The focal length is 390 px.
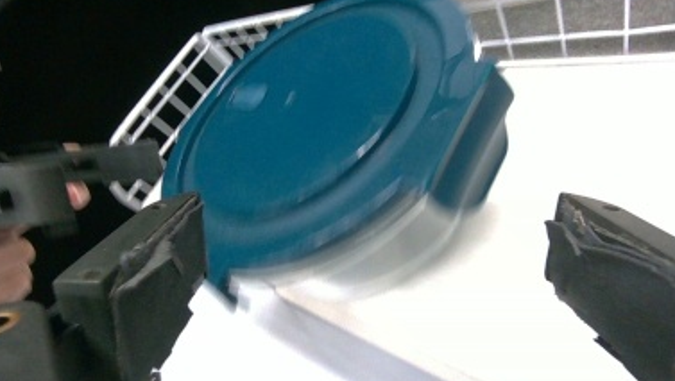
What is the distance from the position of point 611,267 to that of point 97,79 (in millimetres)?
1226

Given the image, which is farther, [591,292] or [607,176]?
[607,176]

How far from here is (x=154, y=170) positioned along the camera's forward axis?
0.774 feet

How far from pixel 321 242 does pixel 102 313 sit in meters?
0.073

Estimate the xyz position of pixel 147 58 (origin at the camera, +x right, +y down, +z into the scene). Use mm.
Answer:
(-554, -387, 1133)

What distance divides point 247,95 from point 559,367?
281 mm

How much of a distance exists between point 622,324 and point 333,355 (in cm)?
35.1

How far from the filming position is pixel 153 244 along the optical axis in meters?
0.075

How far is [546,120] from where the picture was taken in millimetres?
392

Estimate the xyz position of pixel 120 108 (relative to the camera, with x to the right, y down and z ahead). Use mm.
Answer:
(-610, -233, 1096)

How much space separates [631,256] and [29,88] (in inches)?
46.65

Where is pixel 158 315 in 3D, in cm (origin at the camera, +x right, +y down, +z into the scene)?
(-3.4, 2.4, 7.3)

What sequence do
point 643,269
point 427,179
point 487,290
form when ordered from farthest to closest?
point 487,290, point 427,179, point 643,269

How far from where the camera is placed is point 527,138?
391mm

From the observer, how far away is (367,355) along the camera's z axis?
369 millimetres

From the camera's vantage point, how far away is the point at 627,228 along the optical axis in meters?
0.071

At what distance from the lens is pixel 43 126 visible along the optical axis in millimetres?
955

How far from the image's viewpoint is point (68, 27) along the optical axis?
0.962 metres

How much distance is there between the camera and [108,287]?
62 mm

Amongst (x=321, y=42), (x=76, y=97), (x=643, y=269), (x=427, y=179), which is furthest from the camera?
(x=76, y=97)

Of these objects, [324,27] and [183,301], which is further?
[324,27]

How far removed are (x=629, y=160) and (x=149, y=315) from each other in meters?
0.389

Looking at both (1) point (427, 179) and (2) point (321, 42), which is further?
(2) point (321, 42)
